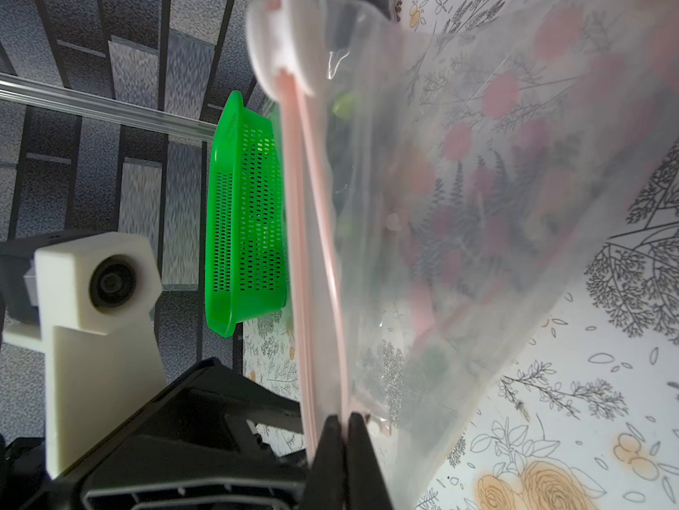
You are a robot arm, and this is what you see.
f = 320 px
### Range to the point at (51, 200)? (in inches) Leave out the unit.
26.7

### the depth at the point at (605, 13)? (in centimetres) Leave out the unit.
16.4

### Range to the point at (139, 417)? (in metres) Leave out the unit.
0.134

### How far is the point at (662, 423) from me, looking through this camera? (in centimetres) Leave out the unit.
14.0

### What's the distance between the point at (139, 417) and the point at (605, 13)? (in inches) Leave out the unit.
11.4

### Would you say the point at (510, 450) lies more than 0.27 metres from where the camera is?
No.

